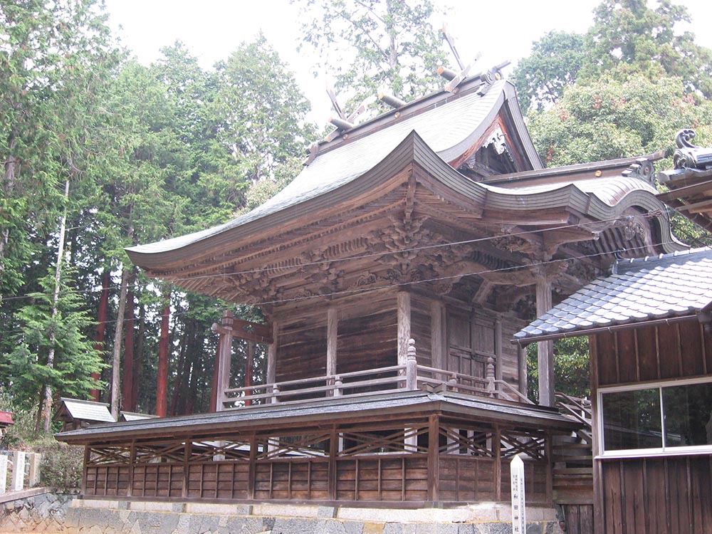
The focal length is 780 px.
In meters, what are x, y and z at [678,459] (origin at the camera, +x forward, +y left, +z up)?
(9.95, -4.14, -2.47)

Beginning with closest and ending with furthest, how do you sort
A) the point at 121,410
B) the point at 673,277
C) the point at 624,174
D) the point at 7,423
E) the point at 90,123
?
1. the point at 673,277
2. the point at 624,174
3. the point at 7,423
4. the point at 90,123
5. the point at 121,410

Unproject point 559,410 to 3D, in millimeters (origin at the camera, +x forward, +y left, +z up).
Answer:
(12750, -3342, -2359)

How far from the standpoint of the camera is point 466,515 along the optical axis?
10648mm

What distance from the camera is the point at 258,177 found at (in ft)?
114

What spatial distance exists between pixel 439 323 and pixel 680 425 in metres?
5.57

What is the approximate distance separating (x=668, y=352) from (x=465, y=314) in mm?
5669

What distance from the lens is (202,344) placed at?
35.8m

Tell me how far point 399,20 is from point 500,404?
91.7 feet

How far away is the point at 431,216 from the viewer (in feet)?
43.3

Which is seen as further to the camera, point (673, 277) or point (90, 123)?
point (90, 123)

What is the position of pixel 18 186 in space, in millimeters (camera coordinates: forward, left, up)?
(23734, 10318, 2473)

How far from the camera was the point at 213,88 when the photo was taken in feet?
130

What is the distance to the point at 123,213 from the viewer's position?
32188mm

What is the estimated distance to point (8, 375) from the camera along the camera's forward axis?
24.8 m

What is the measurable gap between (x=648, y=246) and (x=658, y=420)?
19.0 feet

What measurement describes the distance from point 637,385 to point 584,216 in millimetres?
3155

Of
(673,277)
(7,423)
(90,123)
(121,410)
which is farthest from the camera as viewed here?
(121,410)

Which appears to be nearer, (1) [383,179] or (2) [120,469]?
(1) [383,179]

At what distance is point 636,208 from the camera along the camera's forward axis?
1434 cm

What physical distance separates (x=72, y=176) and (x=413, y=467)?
64.4 feet

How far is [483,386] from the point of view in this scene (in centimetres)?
1538

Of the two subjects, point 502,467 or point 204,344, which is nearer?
point 502,467
